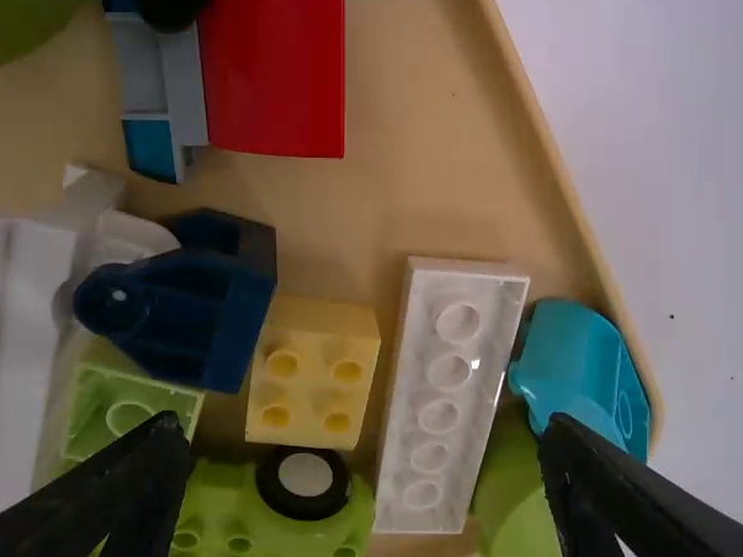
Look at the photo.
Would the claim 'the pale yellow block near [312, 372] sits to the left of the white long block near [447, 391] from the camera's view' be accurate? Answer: Yes.
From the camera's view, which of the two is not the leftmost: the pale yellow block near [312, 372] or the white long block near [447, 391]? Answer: The white long block.
